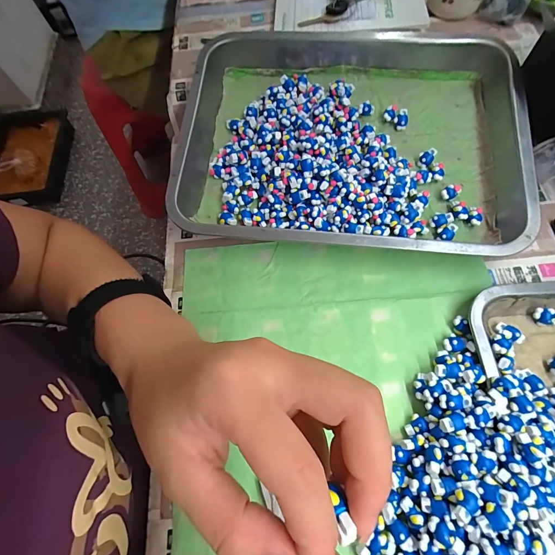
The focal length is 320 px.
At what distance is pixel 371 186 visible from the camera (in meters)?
0.336

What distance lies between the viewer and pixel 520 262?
0.315m

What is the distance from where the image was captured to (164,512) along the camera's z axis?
0.250 m

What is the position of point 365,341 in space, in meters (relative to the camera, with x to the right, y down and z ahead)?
(0.081, 0.059, 0.296)

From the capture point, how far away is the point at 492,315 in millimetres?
294

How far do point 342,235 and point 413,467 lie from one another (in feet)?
0.638

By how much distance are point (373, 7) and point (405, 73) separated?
0.117 metres

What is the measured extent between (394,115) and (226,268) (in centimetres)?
26.2

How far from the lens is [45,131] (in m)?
1.613

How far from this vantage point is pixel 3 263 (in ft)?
0.680

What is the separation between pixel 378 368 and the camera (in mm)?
287

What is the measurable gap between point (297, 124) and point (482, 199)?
215mm

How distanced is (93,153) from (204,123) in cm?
155.4

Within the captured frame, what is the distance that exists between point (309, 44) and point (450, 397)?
0.418 metres

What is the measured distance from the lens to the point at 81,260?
0.252m

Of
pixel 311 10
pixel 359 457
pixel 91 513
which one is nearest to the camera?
pixel 359 457

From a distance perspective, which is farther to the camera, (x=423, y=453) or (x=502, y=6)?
(x=502, y=6)

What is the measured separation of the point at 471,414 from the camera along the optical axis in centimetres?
23.9

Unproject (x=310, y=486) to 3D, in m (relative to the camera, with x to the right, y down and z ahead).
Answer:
(0.010, 0.066, 0.101)

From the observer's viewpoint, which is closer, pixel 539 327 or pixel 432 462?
pixel 432 462

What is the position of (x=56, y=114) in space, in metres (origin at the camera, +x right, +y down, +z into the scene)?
(-1.170, -0.865, 1.675)

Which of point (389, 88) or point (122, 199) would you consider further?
point (122, 199)

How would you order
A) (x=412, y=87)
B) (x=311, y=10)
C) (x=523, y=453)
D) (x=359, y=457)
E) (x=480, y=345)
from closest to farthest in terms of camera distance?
(x=359, y=457) < (x=523, y=453) < (x=480, y=345) < (x=412, y=87) < (x=311, y=10)
